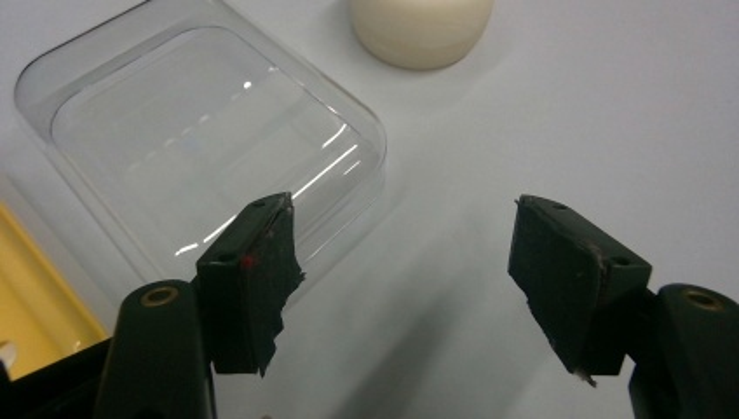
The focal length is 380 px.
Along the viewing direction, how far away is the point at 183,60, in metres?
0.178 m
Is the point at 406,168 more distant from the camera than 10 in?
no
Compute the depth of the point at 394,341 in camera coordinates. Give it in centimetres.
12.7 cm
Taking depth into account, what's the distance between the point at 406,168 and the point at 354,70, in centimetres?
5.7 cm
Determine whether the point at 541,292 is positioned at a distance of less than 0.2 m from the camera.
yes
